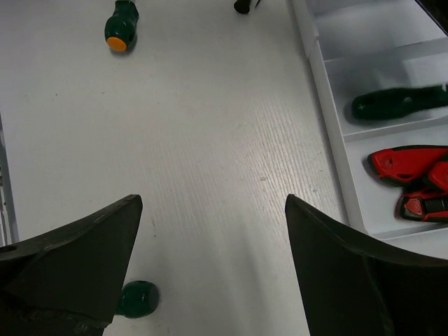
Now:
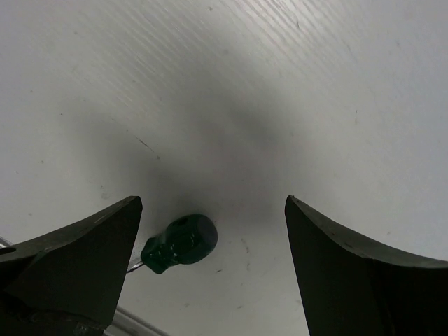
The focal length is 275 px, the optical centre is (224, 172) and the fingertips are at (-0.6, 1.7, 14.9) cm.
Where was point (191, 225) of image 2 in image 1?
[147, 286]
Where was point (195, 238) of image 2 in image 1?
[145, 296]
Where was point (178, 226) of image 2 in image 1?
[139, 282]
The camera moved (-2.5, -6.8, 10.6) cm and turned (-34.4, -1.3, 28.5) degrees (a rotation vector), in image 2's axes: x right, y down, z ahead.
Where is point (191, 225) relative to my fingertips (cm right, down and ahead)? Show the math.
Match in image 1: (147, 286)
Lens distortion: small
With the camera's turn undone = (147, 286) rotated by (34.4, 1.3, -28.5) degrees = (179, 140)
Shift in y = 140 - 225 = -85 px
Pixels from centre = 140 - 172 = -32 px
Depth = (focal length · move down - pixels from centre · move ahead) / shift = (275 · (-6.8) - (-32) · 10.6) / (-85) = (-1870 - (-339.2)) / (-85) = -1530.8 / (-85) = 18.0 cm
Right of the camera = (x - centre x) · depth / focal length = (191 - 224) · 18.0 / 275 = -2.2 cm
Down from the camera = (y - centre y) · depth / focal length = (225 - 172) · 18.0 / 275 = 3.5 cm
From the fingertips = (right, down, depth) - fingertips = (-2.2, 3.5, 18.0) - (-0.6, 1.7, 14.9) = (-1.6, 1.8, 3.1) cm
Would the fingertips close on that exact spot? no
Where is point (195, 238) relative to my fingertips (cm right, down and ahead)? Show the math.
Match in image 1: (145, 296)
Lens distortion: small
With the camera's turn undone = (145, 296) rotated by (34.4, 1.3, -28.5) degrees = (182, 148)
Shift in y = 148 - 238 = -90 px
Pixels from centre = 148 - 172 = -24 px
Depth = (focal length · move down - pixels from centre · move ahead) / shift = (275 · (-6.8) - (-24) · 10.6) / (-90) = (-1870 - (-254.4)) / (-90) = -1615.6 / (-90) = 18.0 cm
Right of the camera = (x - centre x) · depth / focal length = (195 - 224) · 18.0 / 275 = -1.9 cm
Down from the camera = (y - centre y) · depth / focal length = (238 - 172) · 18.0 / 275 = 4.3 cm
From the fingertips = (right, down, depth) - fingertips = (-1.9, 4.3, 18.0) - (-0.6, 1.7, 14.9) = (-1.3, 2.6, 3.1) cm
Would the fingertips close on that exact spot? no
